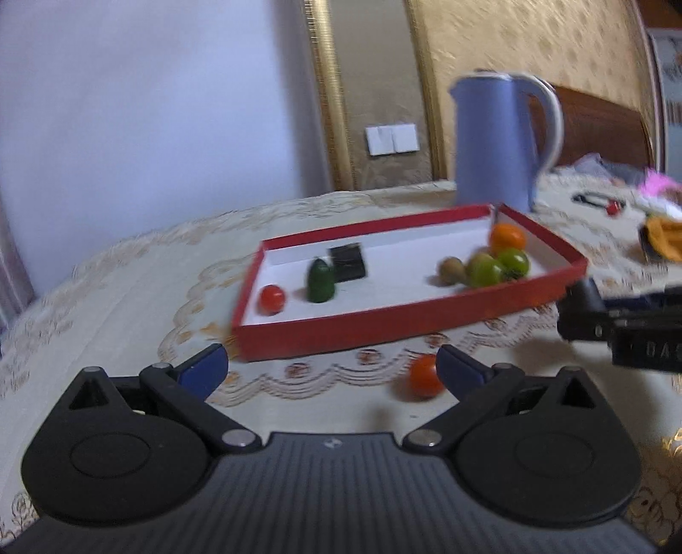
distance camera to point (339, 527) (centimetres): 3.8
distance point (403, 412) to the loose red tomato near (425, 376) (centimetres): 2.6
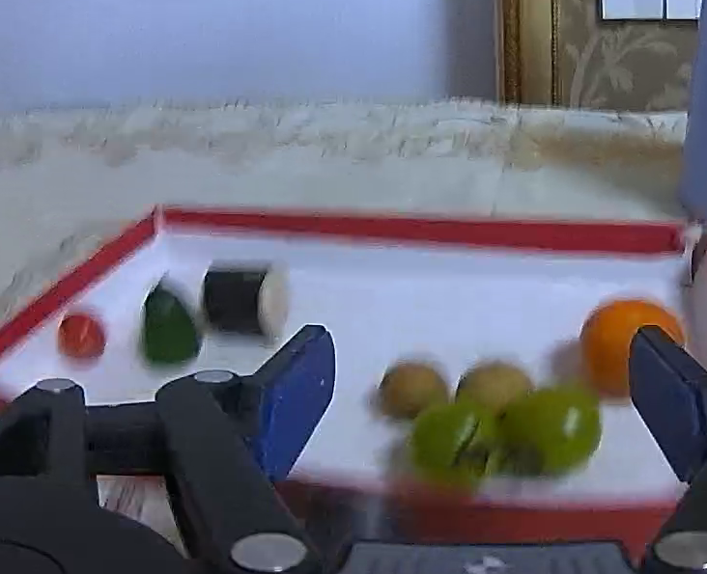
distance camera to point (512, 345) (centimetres): 32.7
distance point (506, 343) to point (512, 345) (centimetres): 0.3
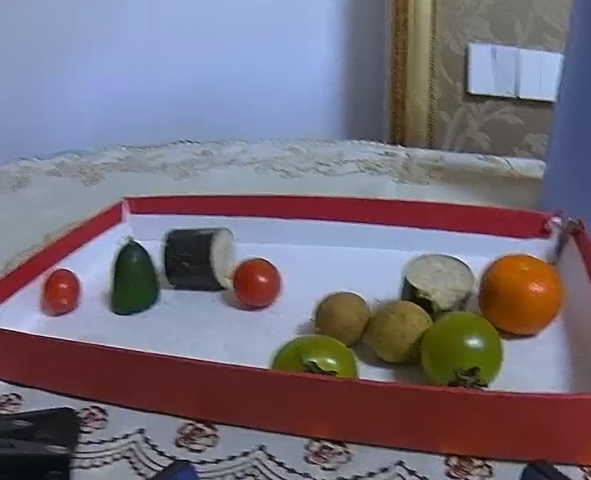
distance camera to point (55, 230) (centimetres): 45.5
distance point (316, 275) to the red tray near (293, 395) (centimetres): 14.1
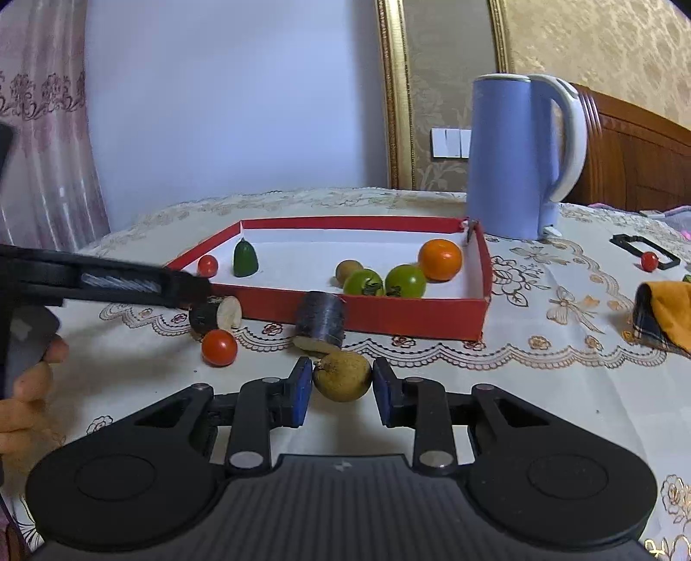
distance camera to the small brownish fruit near (342, 376) (centimetres): 12.7
distance the red tray near (380, 312) to the tomato near (207, 266) (centimetres): 22.2
